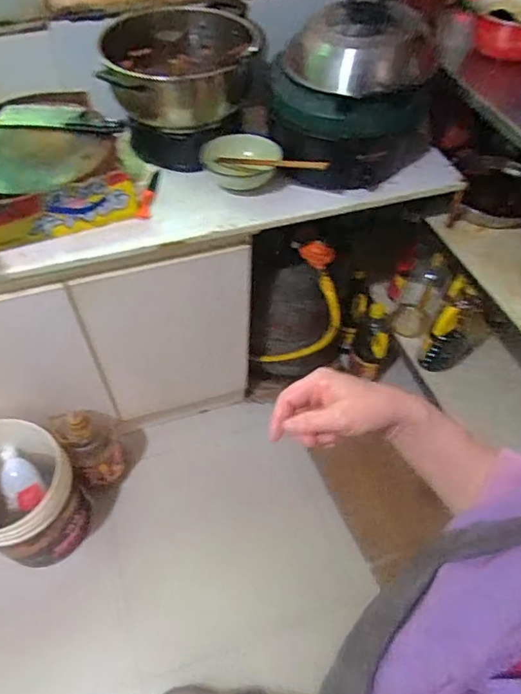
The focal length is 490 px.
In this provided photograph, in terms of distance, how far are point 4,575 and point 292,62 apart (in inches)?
55.38

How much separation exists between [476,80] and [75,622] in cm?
156.7

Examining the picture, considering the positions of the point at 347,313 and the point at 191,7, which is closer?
the point at 191,7

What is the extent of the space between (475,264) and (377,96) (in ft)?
1.472

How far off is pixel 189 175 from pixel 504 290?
756 millimetres

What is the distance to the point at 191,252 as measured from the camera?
41.18 inches

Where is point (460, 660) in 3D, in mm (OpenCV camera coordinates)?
(94, 148, 224)

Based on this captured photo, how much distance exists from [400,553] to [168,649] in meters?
0.670

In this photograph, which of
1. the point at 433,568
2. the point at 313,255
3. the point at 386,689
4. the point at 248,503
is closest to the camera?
the point at 386,689

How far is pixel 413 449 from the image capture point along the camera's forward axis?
1.567ft

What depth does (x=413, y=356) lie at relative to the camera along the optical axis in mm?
1518

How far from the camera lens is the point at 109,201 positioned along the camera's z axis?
0.978 meters

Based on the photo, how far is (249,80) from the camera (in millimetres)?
1065

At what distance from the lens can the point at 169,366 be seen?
1404 mm

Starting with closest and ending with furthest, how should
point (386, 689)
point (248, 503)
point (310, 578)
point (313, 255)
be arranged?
point (386, 689) → point (313, 255) → point (310, 578) → point (248, 503)

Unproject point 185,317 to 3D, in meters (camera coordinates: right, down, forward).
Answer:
(-0.196, -0.073, 1.267)

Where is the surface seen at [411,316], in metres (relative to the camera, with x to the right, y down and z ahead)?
(0.450, -0.087, 1.511)

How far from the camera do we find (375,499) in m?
1.342

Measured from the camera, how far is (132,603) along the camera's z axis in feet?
4.070

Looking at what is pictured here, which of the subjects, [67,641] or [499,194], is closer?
[67,641]

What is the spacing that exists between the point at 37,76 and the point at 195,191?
48.6 cm

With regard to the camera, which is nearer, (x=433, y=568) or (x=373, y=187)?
(x=433, y=568)

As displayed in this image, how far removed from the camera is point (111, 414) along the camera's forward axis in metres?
1.417
